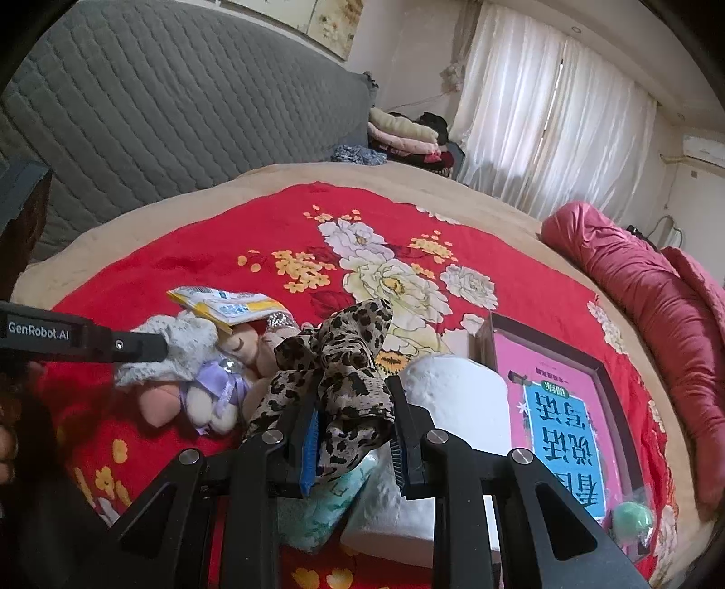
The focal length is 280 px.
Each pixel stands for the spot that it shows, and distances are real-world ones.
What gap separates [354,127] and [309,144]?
52.8 cm

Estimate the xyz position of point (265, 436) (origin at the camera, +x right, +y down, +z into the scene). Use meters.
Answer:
(-0.028, 0.039, 0.077)

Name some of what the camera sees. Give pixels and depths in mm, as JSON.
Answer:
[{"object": "quilted headboard", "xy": [181, 104], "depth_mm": 435}]

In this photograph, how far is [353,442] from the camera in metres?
0.088

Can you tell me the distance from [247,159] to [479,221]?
0.788m

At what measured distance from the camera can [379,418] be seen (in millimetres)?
88

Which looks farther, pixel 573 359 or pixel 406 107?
pixel 406 107

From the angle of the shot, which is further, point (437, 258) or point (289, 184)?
point (289, 184)

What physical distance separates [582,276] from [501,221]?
0.394 m

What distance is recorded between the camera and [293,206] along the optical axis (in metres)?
0.533

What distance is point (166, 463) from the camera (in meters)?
0.136

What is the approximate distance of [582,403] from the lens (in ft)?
0.849

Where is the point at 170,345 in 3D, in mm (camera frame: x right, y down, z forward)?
(-116, 21, 145)

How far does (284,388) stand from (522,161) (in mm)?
2976

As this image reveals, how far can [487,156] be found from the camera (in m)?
2.216

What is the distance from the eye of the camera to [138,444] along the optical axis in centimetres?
13.6

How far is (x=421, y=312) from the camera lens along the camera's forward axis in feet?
1.124

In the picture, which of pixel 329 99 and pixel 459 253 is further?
pixel 329 99
